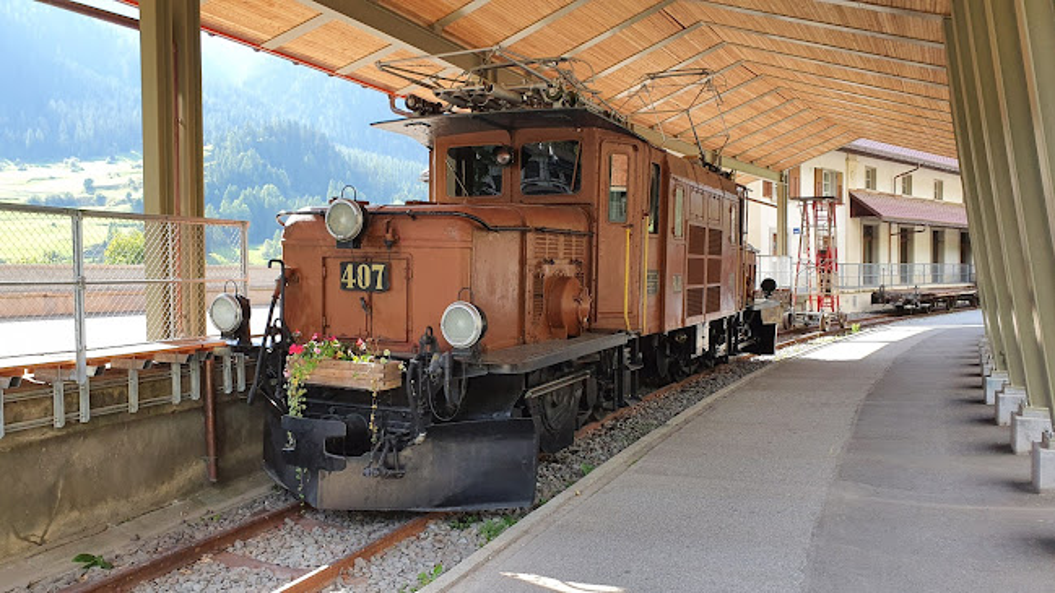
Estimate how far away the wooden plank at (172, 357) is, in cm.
599.4
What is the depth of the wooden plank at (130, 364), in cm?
574.2
